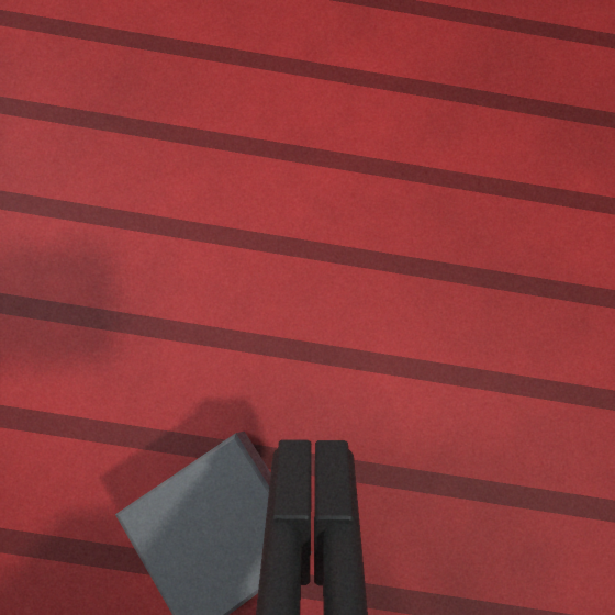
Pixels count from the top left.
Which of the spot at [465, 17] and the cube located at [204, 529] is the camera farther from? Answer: The spot at [465, 17].
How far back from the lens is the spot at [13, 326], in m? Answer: 0.196 m.
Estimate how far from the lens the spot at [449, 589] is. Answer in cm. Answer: I'd say 18.4 cm.
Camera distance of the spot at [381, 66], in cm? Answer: Maybe 22.9 cm.
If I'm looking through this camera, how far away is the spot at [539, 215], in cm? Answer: Somewhere near 21.7 cm.
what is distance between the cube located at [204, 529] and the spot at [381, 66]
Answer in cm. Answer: That's roughly 19.7 cm.
